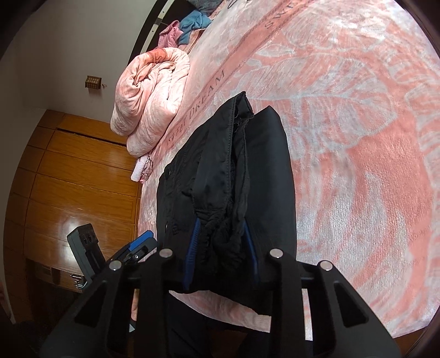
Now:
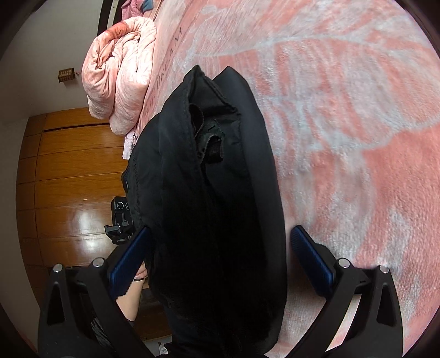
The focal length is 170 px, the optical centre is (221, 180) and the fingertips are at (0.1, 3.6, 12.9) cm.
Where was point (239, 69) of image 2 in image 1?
[277, 110]
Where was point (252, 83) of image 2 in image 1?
[286, 119]
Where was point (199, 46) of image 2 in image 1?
[244, 90]
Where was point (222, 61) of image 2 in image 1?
[264, 103]
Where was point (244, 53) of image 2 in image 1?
[281, 101]
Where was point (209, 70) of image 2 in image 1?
[252, 108]
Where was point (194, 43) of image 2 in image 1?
[239, 86]
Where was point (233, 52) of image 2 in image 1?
[273, 99]
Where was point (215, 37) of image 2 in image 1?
[259, 85]
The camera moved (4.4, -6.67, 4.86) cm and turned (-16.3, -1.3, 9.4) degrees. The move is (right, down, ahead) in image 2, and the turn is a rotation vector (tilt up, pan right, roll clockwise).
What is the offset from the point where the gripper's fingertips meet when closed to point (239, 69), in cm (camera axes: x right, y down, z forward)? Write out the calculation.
Same point in image 1: (277, 110)
Lens distortion: large, but it has little effect on this depth
With the camera's turn undone = (277, 110) rotated by (16.3, 1.3, -9.4) degrees = (273, 32)
Shift in y = 32 - 69 = -37 px
Pixels from centre = 32 - 180 = -148 px
Depth = (focal length * move down - pixels from centre * move ahead) / shift = (170 * (-6.67) - (-148) * 4.86) / (-37) = (-1133.9 - (-719.28)) / (-37) = -414.62 / (-37) = 11.2 cm
Right of the camera: about 1.5 cm
Down from the camera: about -8.8 cm
From the fingertips = (right, down, depth) - fingertips = (1.5, -8.8, 11.2) - (0.1, 3.6, 12.9) = (1.4, -12.4, -1.7) cm
Is that point where the fingertips would close? no
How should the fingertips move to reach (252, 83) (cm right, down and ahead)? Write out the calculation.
Same point in image 1: (286, 119)
Lens distortion: large, but it has little effect on this depth
With the camera's turn undone = (286, 119) rotated by (16.3, 1.3, -9.4) degrees = (285, 43)
Shift in y = 43 - 83 = -40 px
Pixels from centre = 43 - 180 = -137 px
Depth = (focal length * move down - pixels from centre * move ahead) / shift = (170 * (-6.67) - (-137) * 4.86) / (-40) = (-1133.9 - (-665.82)) / (-40) = -468.08 / (-40) = 11.7 cm
Right of the camera: about 2.5 cm
Down from the camera: about -7.8 cm
From the fingertips = (right, down, depth) - fingertips = (2.5, -7.8, 11.7) - (0.1, 3.6, 12.9) = (2.4, -11.4, -1.2) cm
Is that point where the fingertips would close? no
